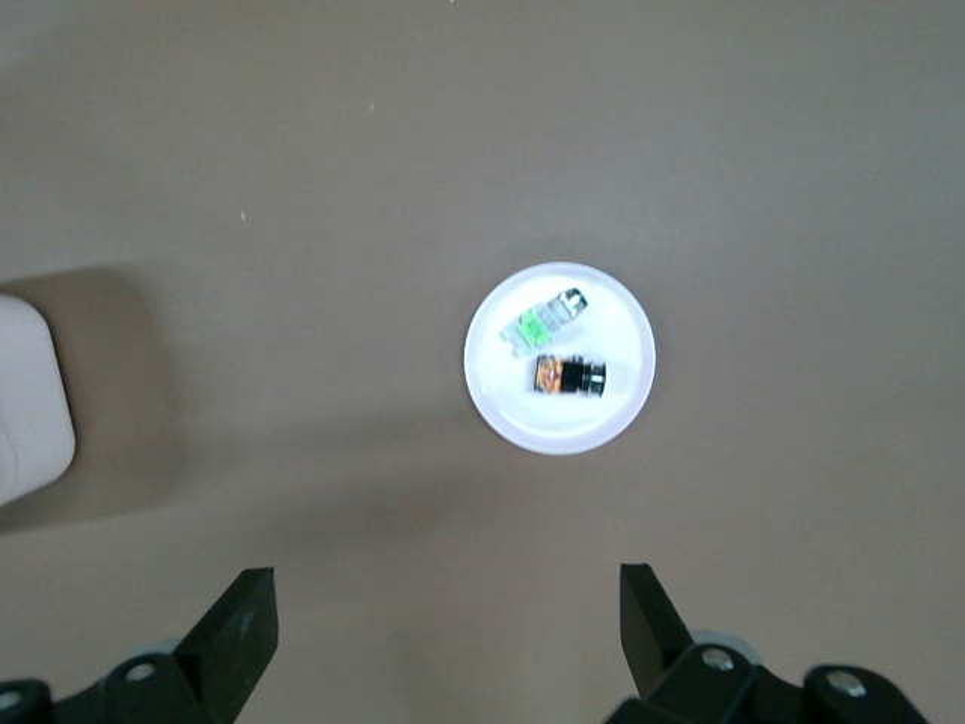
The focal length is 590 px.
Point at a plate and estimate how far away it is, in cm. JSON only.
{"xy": [611, 332], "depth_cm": 57.2}
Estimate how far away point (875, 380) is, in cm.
57.3
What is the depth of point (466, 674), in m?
0.615
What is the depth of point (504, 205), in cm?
57.3
